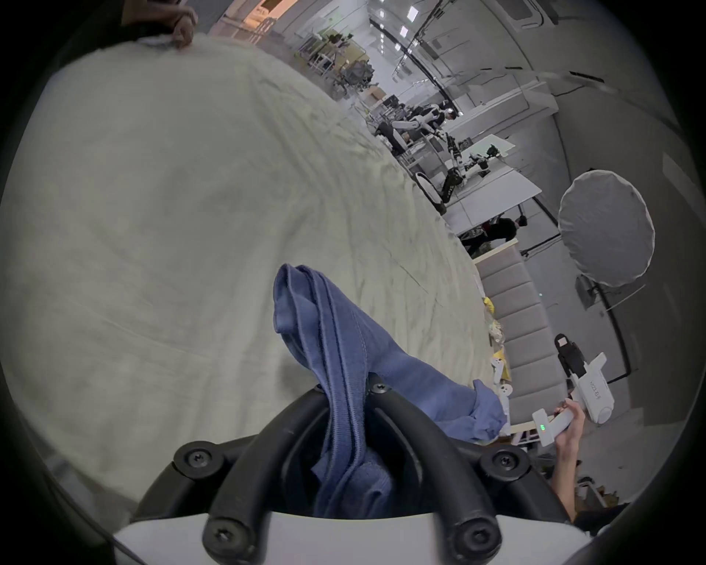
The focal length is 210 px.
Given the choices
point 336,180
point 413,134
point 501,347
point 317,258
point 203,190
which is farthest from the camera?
point 413,134

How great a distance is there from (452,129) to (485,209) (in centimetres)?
331.6

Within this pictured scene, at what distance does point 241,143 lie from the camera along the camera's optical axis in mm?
224

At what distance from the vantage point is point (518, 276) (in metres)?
1.081

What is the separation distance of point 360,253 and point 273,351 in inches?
8.14

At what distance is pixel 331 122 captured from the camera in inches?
20.33

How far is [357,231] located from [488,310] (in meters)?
1.142

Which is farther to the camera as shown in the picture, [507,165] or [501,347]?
[507,165]

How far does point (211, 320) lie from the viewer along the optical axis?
138 millimetres

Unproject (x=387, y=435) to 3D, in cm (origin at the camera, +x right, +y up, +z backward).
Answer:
(1.3, -5.9, -6.6)

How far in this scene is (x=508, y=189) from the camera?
8.028 ft

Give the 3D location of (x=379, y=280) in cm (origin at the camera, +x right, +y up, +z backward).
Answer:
(4.2, 0.4, -33.3)

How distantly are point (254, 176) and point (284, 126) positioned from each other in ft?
0.651

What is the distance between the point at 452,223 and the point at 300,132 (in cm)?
329.2

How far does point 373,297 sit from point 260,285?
16.6cm

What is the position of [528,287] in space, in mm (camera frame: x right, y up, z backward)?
(1079, -26, -996)

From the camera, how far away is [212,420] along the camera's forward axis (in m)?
0.106

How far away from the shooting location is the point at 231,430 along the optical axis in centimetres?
11.2

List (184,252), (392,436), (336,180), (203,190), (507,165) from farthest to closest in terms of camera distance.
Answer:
(507,165)
(336,180)
(203,190)
(184,252)
(392,436)

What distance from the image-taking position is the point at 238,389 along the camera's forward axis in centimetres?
13.2

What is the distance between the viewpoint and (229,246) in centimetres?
17.1

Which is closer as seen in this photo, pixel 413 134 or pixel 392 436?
pixel 392 436

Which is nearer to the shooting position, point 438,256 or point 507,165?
point 438,256
